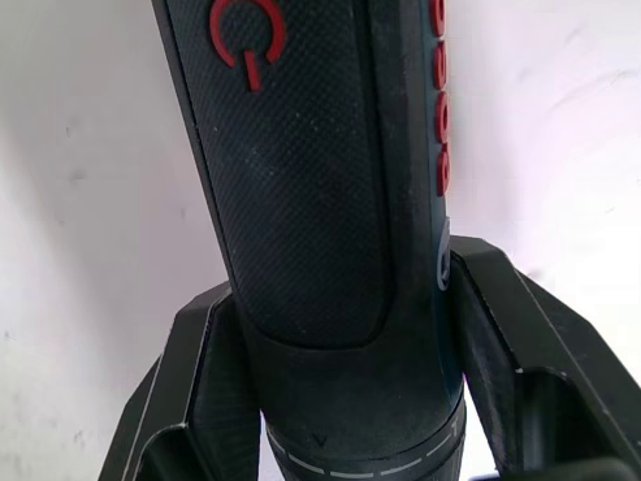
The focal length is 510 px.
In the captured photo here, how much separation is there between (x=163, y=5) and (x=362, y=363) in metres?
0.055

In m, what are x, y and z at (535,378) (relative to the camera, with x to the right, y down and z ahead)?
(0.026, 0.017, 0.062)

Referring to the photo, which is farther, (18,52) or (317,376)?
(18,52)

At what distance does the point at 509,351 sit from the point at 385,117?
32mm

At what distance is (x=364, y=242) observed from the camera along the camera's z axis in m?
0.067

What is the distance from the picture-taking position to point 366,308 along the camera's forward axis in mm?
70

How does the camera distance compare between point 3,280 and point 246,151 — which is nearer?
point 246,151

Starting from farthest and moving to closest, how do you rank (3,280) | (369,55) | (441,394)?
(3,280)
(441,394)
(369,55)

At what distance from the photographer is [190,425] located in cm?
6.2

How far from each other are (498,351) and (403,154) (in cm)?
2.7

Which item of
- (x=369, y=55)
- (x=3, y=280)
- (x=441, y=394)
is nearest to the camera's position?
(x=369, y=55)

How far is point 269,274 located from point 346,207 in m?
0.015

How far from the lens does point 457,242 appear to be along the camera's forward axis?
0.087m

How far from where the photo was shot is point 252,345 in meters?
0.079

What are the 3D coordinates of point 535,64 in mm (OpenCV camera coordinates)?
(40, -33, 96)

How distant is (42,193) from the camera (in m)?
0.124

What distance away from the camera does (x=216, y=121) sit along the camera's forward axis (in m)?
0.064

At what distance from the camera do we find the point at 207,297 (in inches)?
3.25

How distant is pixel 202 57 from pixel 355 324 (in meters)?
0.040

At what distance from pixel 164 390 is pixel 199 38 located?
0.147ft

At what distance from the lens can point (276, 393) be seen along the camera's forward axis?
8.2 cm

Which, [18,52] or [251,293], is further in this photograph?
[18,52]

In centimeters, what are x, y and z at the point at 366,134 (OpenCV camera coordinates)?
(0.5, -1.3, 6.2)
